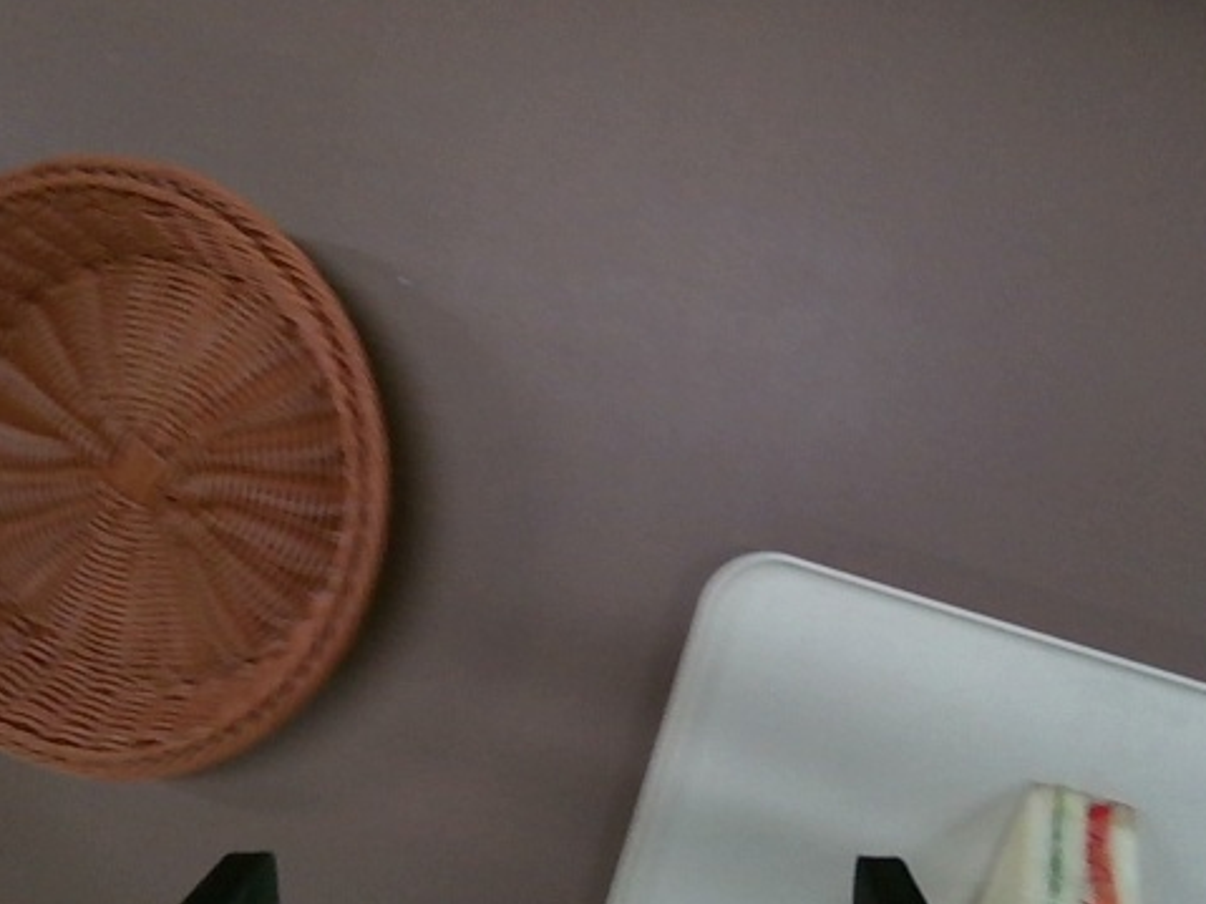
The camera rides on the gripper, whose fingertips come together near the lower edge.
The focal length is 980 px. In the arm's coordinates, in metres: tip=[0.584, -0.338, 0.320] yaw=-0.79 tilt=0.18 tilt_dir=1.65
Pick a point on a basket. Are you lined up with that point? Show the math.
Basket: pixel (117, 439)
Where the gripper would land: (708, 628)
Offset right in the picture ≈ -0.302 m
Offset up in the picture ≈ 0.098 m
Picture right, in the arm's axes = (cos(yaw), sin(yaw)) = (cos(-0.79), sin(-0.79)) = (0.704, -0.710)
Picture up, in the arm's axes = (-sin(yaw), cos(yaw)) = (0.710, 0.704)
Move = offset right × picture right + offset up × picture up = -0.302 × (0.704, -0.710) + 0.098 × (0.710, 0.704) = (-0.143, 0.283) m
Goal = tip + move = (0.584, -0.338) + (-0.143, 0.283) = (0.441, -0.055) m
Length of the move = √((-0.143)² + 0.283²) = 0.317 m
Lined up (within 0.02 m)? 0.317 ≥ 0.02, so no
